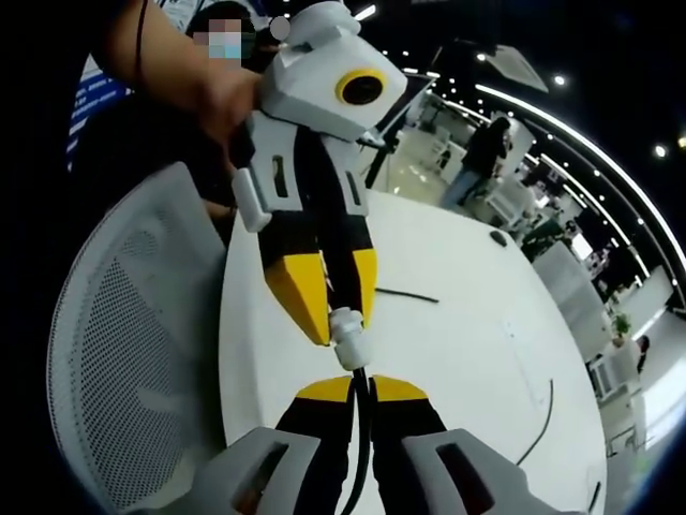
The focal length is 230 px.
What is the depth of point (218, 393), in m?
0.201
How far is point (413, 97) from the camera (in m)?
0.435
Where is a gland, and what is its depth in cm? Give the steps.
Pixel: (349, 333)
Edge pixels: (340, 307), (358, 368)
Size in the image = sqrt((358 - 340)^2 + (368 - 307)^2) = 64 px
True size ≈ 3.3 cm
Distance from the camera = focal length * true size / size in the image = 230 * 3.3 / 64 = 11.9 cm
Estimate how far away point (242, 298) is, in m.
0.284
